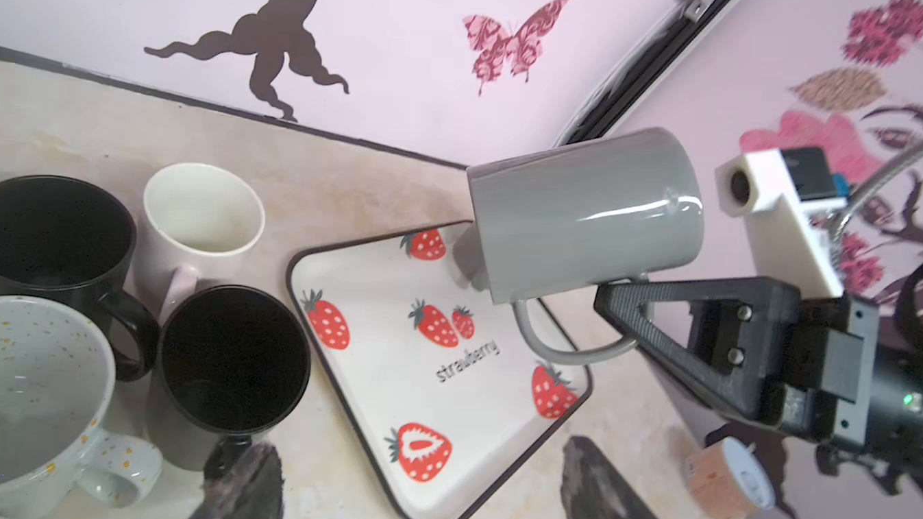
Q: Left/right offset of the strawberry tray at <371, 386> with respect to the end effector? [centimetres]
A: 3.9 centimeters to the left to line up with the strawberry tray at <371, 386>.
Q: Along the approach axis, how far is the strawberry tray at <371, 386> ahead of the jaws? [centimetres]
A: 24.8 centimeters or so.
